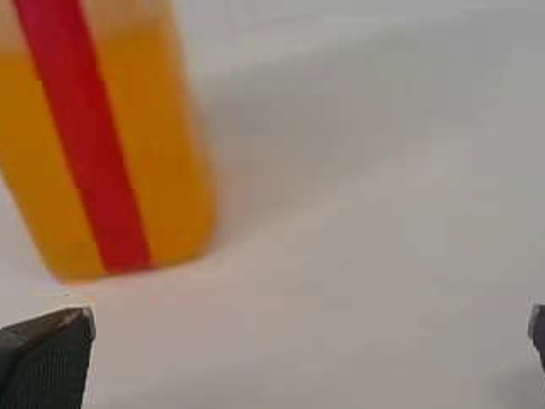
Query: Distance of the surface at x=449, y=381 from the lens?
Result: I'd say 11.4cm.
Query: What's the z-distance of the orange drink seen at x=88, y=143 from the camera?
Result: Estimated at 13.5cm.
Query: For this image, determine the depth of the surface at x=128, y=169.
Result: 14.0cm, roughly.
Query: If I'm looking through this camera, how far away is the surface at x=177, y=276?
Result: 15.2cm, roughly.
Query: camera to the surface at x=93, y=228 distance pls
Result: 14.7cm.
Query: Can you tell how far the surface at x=88, y=280 is from the camera?
Result: The depth is 15.5cm.
Query: Tell me how far into the scene the surface at x=206, y=184 sits, measured from the camera.
Result: Its depth is about 15.6cm.
